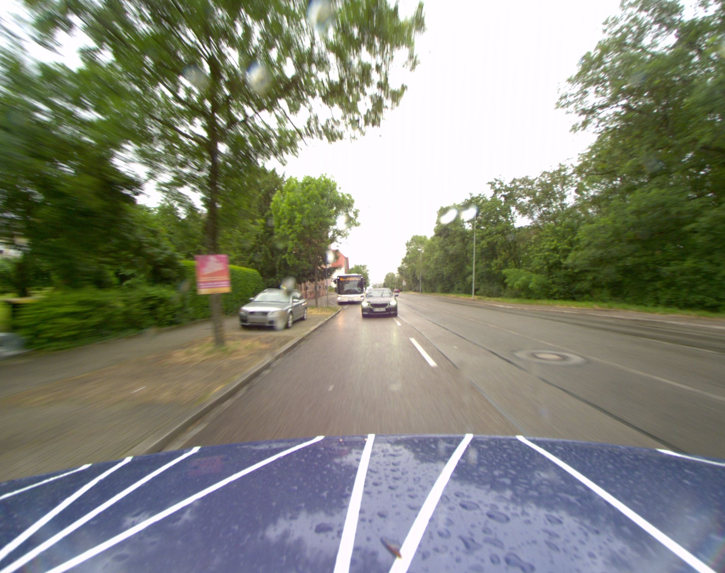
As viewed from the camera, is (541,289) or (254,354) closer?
(254,354)

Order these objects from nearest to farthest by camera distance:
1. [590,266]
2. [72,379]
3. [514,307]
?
[72,379] < [590,266] < [514,307]

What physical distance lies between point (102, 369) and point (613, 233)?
946 inches

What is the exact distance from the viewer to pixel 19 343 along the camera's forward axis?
611 centimetres

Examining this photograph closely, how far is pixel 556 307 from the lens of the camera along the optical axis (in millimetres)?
22082

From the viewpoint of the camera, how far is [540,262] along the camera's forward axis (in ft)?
86.1

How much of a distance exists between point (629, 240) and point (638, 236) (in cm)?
92

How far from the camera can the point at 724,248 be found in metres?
12.7

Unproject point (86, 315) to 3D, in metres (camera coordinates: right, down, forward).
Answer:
(-6.21, 0.66, 6.77)

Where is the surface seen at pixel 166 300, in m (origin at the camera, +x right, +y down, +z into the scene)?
(-6.14, 0.46, 9.33)

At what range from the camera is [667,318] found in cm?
1513

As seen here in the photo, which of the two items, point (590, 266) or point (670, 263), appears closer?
point (670, 263)

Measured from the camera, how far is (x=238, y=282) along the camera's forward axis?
1494 centimetres

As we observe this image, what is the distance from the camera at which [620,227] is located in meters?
17.0

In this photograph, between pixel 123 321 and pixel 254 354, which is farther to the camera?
pixel 123 321

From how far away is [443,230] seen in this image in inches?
1791

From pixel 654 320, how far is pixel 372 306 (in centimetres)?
1465

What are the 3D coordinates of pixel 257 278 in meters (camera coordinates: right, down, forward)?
(-6.23, -0.45, 17.63)

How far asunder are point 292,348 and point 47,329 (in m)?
5.00

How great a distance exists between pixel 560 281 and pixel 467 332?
18.4 meters

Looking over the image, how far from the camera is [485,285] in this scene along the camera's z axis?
38078 millimetres

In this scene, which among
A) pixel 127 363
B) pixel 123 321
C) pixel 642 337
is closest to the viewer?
pixel 127 363

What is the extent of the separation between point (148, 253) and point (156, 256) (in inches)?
77.0
